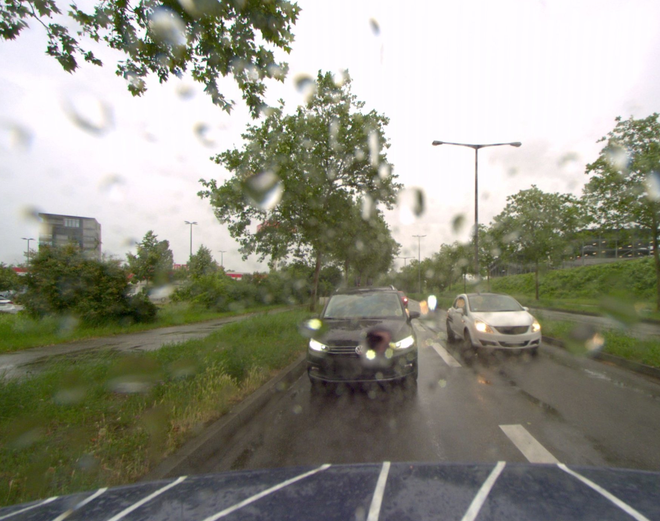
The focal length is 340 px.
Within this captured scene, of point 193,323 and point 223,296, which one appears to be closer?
point 193,323

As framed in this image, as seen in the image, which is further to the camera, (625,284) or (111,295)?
(625,284)

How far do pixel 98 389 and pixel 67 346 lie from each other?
803cm

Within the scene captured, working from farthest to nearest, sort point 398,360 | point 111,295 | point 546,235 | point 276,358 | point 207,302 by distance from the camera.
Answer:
point 546,235 > point 207,302 > point 111,295 > point 276,358 > point 398,360

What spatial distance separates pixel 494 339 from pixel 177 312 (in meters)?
17.1

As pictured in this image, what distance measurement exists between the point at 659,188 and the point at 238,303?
85.6 feet

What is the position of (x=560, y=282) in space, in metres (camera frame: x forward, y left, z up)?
(48.67, -36.76, -3.33)

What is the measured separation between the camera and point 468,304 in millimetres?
9423

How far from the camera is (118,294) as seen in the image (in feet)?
52.8

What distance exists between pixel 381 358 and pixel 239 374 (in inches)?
86.1

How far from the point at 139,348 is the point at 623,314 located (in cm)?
2181

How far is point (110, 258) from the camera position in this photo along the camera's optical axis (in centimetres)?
1606

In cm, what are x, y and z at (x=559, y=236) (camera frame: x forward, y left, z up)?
(2505, -1857, 203)

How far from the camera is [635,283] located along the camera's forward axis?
33.2 metres

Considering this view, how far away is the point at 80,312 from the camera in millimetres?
14228

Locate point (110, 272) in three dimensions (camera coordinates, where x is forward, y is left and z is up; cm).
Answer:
(1559, 869, -58)

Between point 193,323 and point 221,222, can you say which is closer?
point 221,222

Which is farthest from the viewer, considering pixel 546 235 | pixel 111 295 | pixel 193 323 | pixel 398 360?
pixel 546 235

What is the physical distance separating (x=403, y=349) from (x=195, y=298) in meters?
19.3

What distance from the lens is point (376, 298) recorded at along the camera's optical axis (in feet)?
21.7

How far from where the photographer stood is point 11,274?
63150 mm

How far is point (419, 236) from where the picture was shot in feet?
175

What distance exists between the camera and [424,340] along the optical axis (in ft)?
34.0
